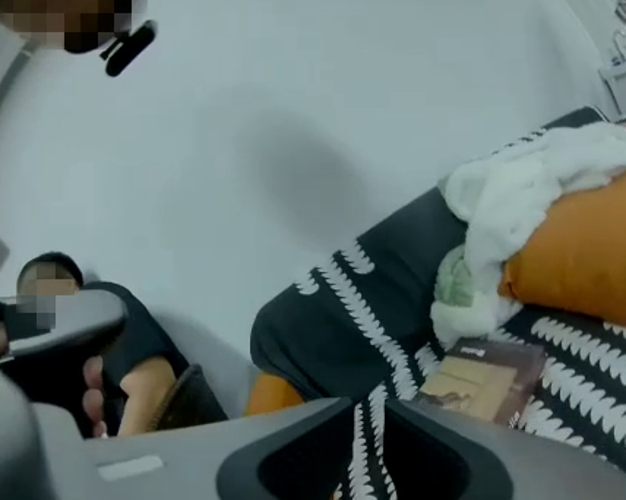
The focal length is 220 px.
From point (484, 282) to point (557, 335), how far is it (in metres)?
0.151

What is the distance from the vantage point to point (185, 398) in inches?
14.11

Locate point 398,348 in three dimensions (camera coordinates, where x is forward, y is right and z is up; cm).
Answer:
(43.7, 18.9, -22.3)

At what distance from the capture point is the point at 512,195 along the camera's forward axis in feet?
1.001

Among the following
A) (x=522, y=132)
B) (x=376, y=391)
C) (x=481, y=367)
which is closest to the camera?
(x=481, y=367)

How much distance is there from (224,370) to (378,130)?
2.564 feet

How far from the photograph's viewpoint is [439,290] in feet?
1.227

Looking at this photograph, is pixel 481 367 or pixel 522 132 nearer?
pixel 481 367

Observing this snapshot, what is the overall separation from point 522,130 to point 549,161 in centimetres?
33.3

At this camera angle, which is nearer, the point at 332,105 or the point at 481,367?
the point at 481,367

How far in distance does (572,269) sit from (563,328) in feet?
0.317

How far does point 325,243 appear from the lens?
0.551 meters

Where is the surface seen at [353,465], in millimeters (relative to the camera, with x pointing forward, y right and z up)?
(255, 45, -353)

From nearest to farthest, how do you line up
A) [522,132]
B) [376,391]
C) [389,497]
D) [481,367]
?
[389,497]
[481,367]
[376,391]
[522,132]

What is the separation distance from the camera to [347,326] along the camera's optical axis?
45.5cm

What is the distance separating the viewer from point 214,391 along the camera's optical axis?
597 millimetres

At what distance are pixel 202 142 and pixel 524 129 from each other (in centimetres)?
94.3

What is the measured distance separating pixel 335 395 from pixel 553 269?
0.487 metres

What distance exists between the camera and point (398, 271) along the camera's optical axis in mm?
445

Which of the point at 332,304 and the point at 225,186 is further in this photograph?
the point at 225,186

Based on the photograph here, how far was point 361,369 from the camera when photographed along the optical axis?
0.440 m

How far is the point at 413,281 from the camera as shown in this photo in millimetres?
432

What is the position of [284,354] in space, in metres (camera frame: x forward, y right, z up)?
(0.473, -0.073, -0.234)
